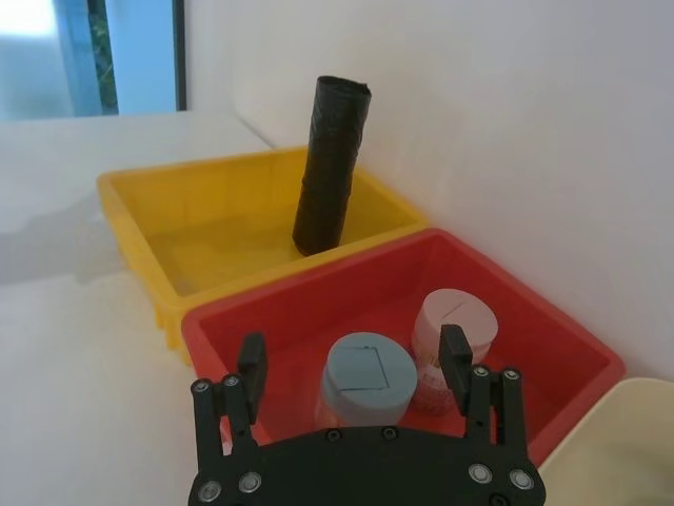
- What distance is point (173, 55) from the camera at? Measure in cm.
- 78.3 cm
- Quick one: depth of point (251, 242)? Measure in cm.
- 41.3 cm
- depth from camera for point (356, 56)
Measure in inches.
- 16.8 in
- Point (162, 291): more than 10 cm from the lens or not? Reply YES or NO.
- YES
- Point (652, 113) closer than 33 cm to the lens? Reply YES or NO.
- YES
